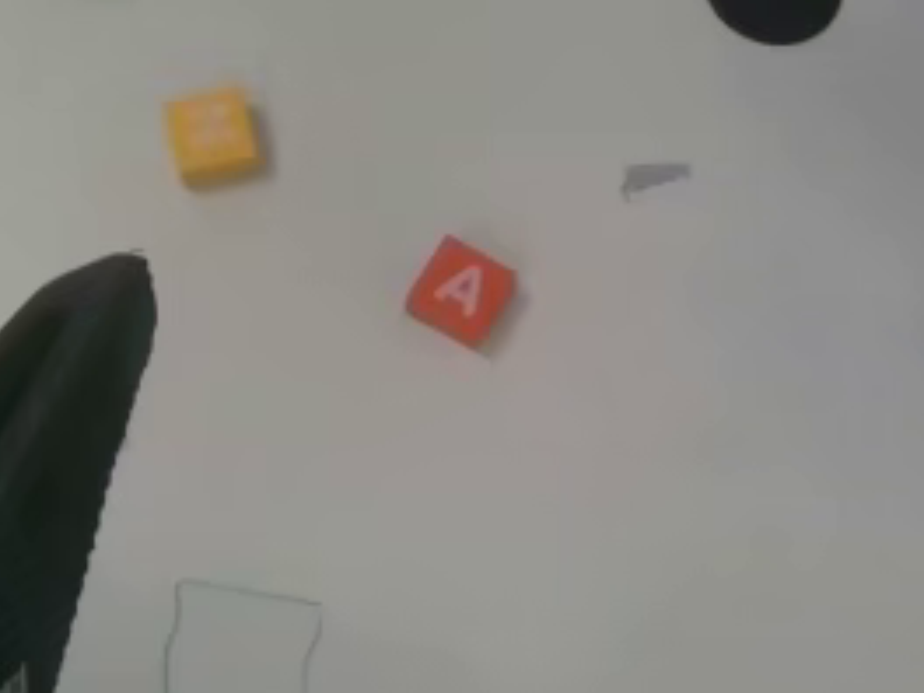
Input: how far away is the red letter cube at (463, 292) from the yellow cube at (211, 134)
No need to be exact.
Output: 109 mm
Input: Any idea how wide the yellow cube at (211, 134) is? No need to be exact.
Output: 30 mm wide.
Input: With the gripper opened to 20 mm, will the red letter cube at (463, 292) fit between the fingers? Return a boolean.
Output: False
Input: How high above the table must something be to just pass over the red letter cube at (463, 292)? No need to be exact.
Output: It reaches 16 mm.
